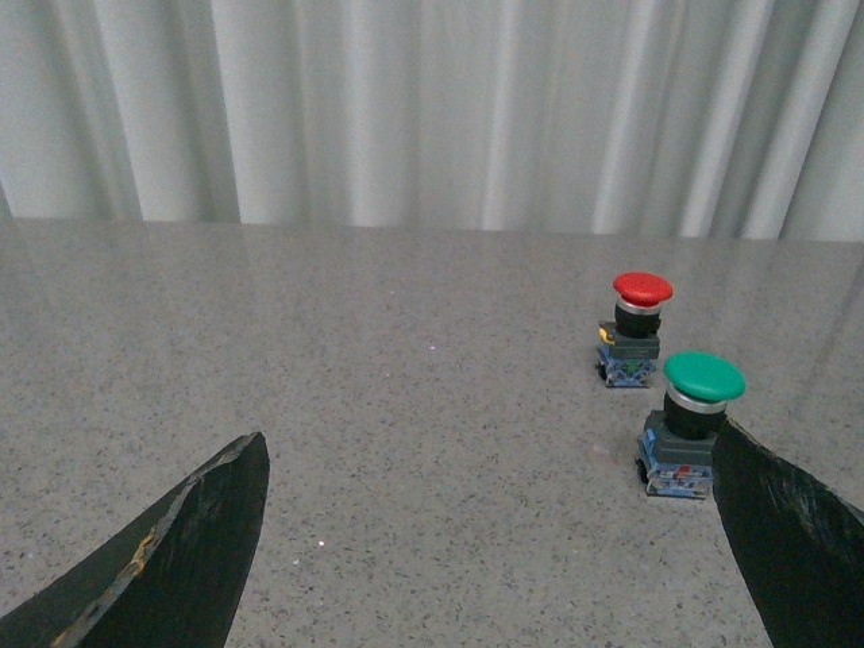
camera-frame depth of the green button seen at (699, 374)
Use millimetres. about 262 millimetres
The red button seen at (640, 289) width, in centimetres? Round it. about 4 centimetres
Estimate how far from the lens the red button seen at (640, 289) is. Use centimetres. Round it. about 35 centimetres
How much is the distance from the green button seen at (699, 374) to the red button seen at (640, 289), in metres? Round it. about 0.10 metres
